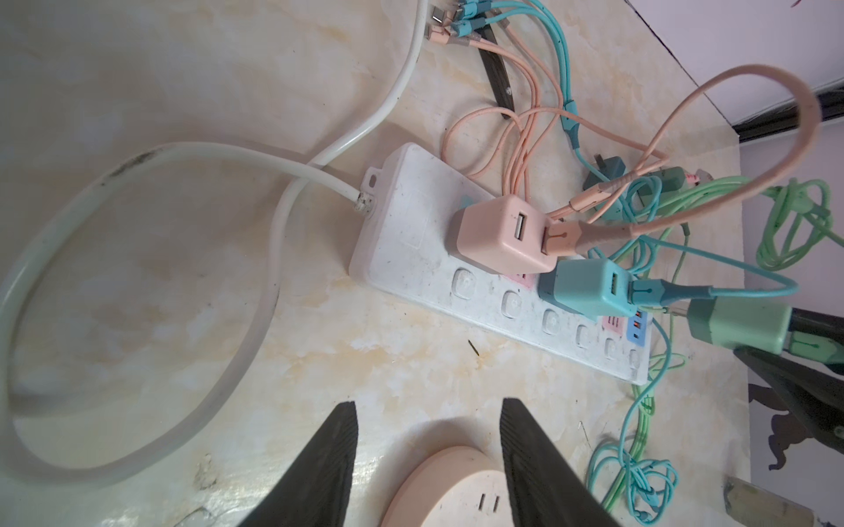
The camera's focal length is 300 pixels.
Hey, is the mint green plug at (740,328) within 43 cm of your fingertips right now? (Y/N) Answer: Y
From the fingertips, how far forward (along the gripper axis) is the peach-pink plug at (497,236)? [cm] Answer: Estimated 6.0 cm.
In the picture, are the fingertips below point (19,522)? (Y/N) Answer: N.
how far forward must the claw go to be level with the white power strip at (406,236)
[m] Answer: Roughly 0.080 m.
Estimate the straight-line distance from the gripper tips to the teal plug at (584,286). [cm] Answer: I estimate 13.3 cm.
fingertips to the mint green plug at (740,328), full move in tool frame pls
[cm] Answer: Measured from the fingertips in the gripper frame, the mint green plug at (740,328) lies 20.1 cm to the right, 3.8 cm down and 8.5 cm forward.
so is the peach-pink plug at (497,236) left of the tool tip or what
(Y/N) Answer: N
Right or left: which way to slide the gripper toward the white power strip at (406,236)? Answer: The answer is left.
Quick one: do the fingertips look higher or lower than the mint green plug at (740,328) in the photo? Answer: In the photo, the fingertips appear lower than the mint green plug at (740,328).
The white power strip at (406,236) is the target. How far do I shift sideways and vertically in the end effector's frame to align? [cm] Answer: Go 1.0 cm to the left and 2.5 cm up.
